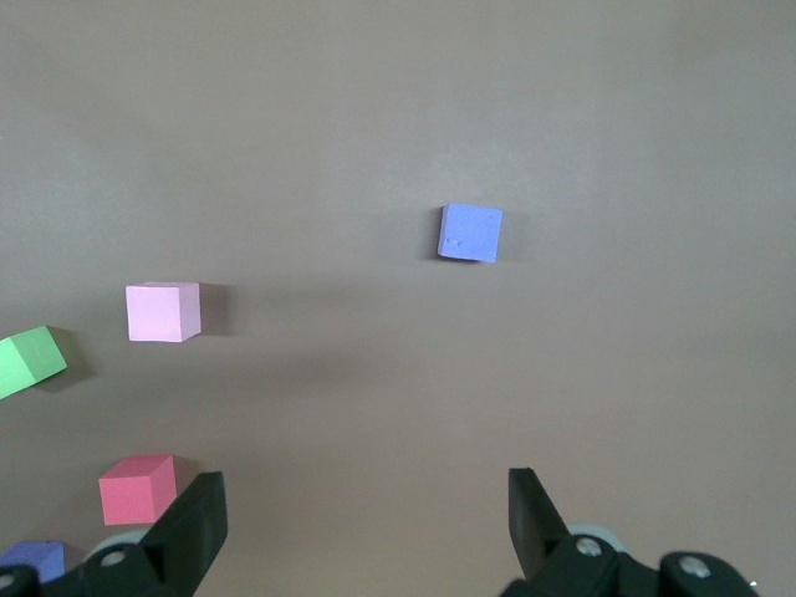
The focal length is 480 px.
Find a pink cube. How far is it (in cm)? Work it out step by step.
Position in the image: (164, 314)
Edges: (163, 282), (163, 341)
Span in the image = 341 - 282 = 59 px
Real span ≈ 6.6 cm
Distance = focal length × real span / span in the image = 480 × 6.6 / 59 = 53.7 cm
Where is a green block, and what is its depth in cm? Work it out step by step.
Position in the image: (31, 357)
Edges: (13, 336), (34, 383)
Span in the image = √((34 - 13)² + (383 - 336)²) = 51 px
Real span ≈ 5.8 cm
Distance = focal length × real span / span in the image = 480 × 5.8 / 51 = 54.6 cm
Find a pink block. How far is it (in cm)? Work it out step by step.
Position in the image: (139, 488)
Edges: (135, 457), (141, 523)
Span in the image = √((141 - 135)² + (523 - 457)²) = 66 px
Real span ≈ 8.0 cm
Distance = focal length × real span / span in the image = 480 × 8.0 / 66 = 58.2 cm
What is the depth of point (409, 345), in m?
0.61
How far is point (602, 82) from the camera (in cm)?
57.0
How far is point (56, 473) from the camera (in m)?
0.62
